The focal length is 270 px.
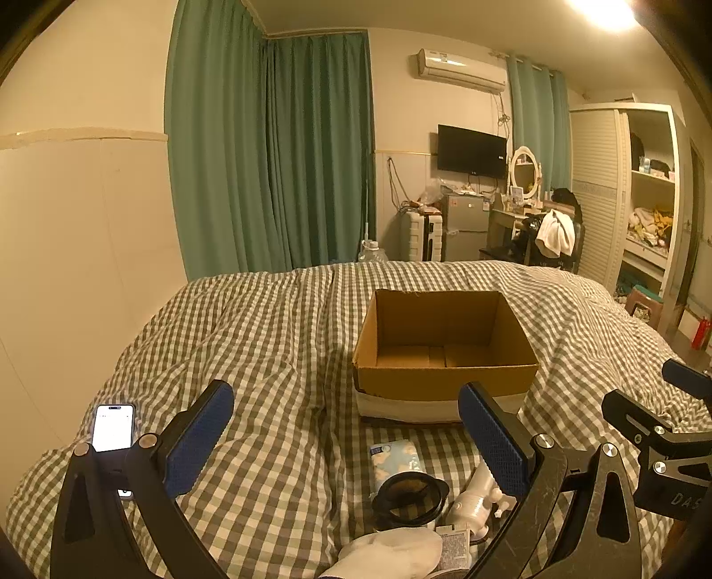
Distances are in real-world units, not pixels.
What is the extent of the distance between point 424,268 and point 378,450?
0.511 meters

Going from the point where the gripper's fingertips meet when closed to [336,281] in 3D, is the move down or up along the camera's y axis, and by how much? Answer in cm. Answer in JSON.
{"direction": "up", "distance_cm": 7.4}

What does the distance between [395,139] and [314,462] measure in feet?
6.813

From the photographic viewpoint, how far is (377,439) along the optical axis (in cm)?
27.6

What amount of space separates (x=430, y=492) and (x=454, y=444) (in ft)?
0.248

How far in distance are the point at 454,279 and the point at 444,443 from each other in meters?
0.429

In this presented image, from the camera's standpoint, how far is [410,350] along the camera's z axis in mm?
427

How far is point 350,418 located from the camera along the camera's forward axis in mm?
303

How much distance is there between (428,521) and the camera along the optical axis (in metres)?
0.172

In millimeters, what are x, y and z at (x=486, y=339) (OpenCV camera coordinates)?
(215, 65, 400)

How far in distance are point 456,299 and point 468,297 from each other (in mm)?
19

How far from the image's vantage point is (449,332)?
1.368 ft

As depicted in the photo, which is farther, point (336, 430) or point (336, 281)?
point (336, 281)

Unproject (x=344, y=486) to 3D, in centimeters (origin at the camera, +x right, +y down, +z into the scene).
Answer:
(-0.8, 18.4, 22.2)

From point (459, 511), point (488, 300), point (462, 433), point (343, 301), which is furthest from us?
point (343, 301)

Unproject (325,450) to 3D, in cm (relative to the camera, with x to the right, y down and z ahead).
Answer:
(-2.9, 16.1, 25.9)

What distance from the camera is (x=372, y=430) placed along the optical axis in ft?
0.946

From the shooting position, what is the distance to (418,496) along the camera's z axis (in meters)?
0.200

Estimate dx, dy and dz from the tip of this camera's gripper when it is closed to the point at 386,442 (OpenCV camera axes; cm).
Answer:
(3.8, 12.4, 14.1)

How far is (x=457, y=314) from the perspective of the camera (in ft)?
1.316

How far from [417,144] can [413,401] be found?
6.670 ft

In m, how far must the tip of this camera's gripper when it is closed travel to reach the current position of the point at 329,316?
0.352

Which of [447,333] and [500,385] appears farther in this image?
[447,333]

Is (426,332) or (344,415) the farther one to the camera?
(426,332)

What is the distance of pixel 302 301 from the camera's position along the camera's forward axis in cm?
52.3

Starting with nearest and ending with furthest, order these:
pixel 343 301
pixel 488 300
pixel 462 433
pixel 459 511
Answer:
1. pixel 459 511
2. pixel 462 433
3. pixel 488 300
4. pixel 343 301
